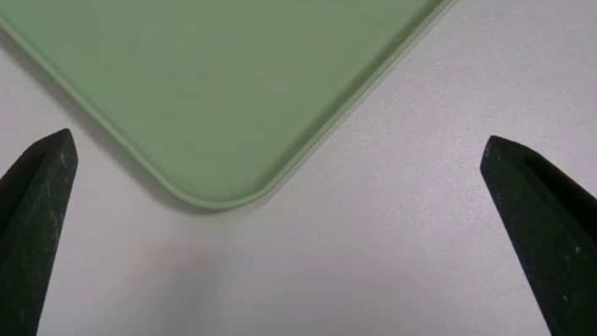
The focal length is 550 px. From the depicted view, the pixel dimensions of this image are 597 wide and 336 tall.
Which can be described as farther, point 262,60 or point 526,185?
point 262,60

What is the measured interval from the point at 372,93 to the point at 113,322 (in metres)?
0.160

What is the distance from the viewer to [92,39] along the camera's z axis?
0.250 meters

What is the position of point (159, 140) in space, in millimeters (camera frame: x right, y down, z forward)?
(-65, -13, 248)

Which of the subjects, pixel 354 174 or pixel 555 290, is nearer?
pixel 555 290

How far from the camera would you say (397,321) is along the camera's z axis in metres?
0.253

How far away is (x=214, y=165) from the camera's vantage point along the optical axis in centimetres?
25.0

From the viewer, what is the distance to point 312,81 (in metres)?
0.263

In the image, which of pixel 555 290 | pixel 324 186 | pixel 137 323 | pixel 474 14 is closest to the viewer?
pixel 555 290

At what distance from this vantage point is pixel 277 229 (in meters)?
0.251

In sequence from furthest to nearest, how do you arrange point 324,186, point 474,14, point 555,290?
point 474,14, point 324,186, point 555,290

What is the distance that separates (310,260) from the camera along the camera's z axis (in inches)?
9.90

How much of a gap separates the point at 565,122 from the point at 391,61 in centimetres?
9.1

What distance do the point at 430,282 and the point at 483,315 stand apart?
0.028 m

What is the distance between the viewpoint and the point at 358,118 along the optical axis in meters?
0.265

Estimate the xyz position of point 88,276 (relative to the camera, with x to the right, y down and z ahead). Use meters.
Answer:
(-0.094, 0.048, 0.235)

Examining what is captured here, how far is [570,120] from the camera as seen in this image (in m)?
0.281

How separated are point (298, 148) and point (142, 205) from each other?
7.6 centimetres

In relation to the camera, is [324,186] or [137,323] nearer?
[137,323]

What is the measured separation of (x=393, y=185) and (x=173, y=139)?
0.105m

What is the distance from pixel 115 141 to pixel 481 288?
182mm

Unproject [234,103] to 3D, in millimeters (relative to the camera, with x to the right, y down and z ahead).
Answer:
(-31, -30, 256)

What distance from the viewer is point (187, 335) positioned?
9.35 inches
